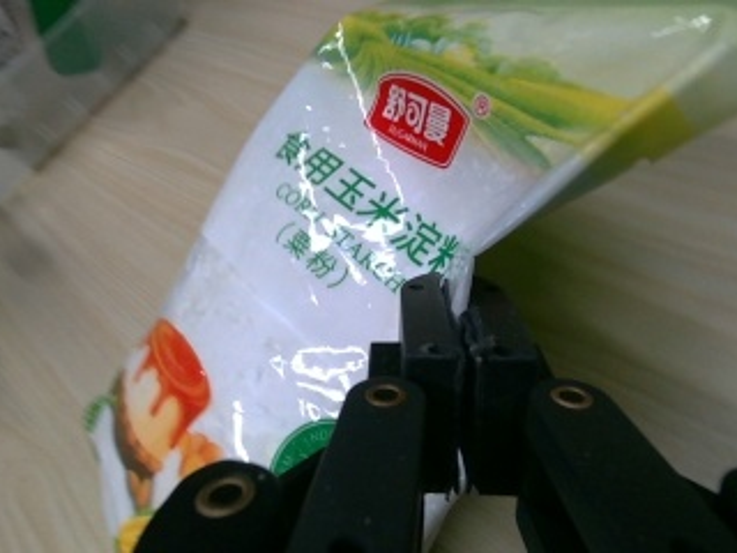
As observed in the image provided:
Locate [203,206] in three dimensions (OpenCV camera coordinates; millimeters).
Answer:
(-82, -35, 255)

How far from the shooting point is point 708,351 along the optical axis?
13.0 centimetres

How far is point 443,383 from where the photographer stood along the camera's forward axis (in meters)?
0.07

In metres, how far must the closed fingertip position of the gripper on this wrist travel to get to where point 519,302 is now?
0.06

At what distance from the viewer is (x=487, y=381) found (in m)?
0.07

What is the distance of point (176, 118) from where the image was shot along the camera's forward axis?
310mm

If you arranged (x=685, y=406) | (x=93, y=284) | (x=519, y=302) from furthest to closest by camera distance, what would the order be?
(x=93, y=284) → (x=519, y=302) → (x=685, y=406)

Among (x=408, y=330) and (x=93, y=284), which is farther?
(x=93, y=284)

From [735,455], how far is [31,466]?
250 millimetres

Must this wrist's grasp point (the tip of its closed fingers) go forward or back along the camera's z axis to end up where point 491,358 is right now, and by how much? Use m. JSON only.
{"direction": "back", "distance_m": 0.040}

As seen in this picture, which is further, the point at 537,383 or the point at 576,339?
the point at 576,339

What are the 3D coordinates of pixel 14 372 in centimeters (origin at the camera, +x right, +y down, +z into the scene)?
(-16.9, 4.6, 24.9)

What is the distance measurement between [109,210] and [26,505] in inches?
6.00

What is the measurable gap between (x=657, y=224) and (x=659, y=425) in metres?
0.06

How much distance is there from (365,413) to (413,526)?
19 millimetres

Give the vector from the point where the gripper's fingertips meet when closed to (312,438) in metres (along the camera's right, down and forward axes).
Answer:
(-0.029, 0.032, 0.008)

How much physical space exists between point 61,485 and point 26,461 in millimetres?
27

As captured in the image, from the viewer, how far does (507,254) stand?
6.73 inches

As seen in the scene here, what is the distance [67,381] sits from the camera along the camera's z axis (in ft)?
0.75

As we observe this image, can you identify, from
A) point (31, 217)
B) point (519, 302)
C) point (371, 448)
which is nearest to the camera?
point (371, 448)

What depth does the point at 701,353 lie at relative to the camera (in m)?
0.13

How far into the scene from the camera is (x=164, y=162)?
29.0 centimetres

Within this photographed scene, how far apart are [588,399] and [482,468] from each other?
1.9 cm

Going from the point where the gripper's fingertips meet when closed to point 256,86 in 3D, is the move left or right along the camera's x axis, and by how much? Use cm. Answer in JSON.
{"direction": "left", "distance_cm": 7.9}

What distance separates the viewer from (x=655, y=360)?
0.14m

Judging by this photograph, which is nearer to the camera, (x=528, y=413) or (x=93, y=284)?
(x=528, y=413)

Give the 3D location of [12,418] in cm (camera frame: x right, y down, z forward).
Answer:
(-15.9, 6.4, 23.3)
